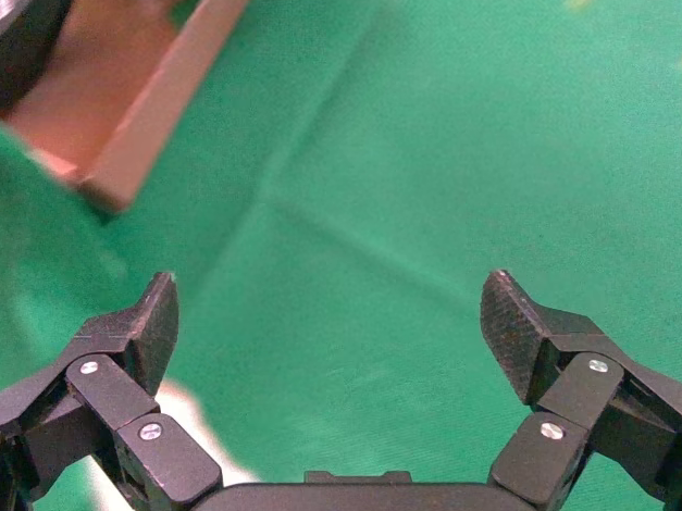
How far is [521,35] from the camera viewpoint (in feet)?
0.877

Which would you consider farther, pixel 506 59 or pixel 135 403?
pixel 506 59

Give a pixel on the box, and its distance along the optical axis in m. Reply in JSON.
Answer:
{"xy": [153, 113], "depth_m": 0.241}

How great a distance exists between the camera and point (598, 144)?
258 mm

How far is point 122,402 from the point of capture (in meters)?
0.089

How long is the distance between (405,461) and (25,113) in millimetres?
289

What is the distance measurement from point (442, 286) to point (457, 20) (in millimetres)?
149

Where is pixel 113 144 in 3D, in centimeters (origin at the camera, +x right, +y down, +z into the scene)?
(-11.3, -5.5, 22.6)

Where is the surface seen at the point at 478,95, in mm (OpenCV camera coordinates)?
(73, -86, 262)

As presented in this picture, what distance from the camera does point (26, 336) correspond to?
0.238 metres

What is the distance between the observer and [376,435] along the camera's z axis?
0.229 metres

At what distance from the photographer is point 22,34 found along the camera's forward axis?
0.248 m

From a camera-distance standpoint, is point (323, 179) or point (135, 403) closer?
point (135, 403)

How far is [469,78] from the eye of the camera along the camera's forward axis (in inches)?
10.36

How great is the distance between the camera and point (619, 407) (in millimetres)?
103

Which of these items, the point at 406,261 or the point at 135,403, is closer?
the point at 135,403

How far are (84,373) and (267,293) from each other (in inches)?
5.77

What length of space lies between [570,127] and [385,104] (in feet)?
0.319
